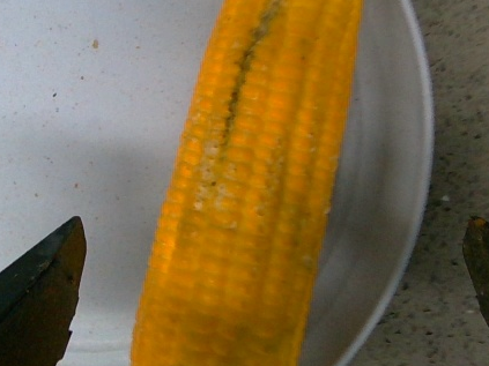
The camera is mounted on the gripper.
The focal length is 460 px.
Whether the corn at [219, 333] is to the gripper's right. Answer: No
